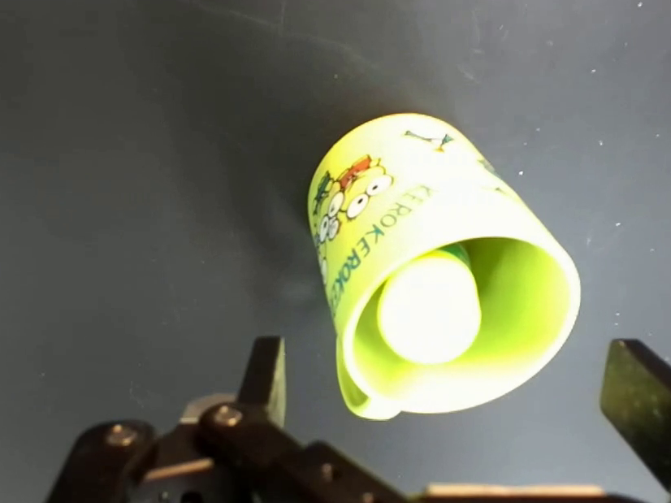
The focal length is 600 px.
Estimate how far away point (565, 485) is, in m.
0.479
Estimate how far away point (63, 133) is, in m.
0.240
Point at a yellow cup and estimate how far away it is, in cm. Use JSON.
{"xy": [409, 197], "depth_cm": 20.0}
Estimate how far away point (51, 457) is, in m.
0.359
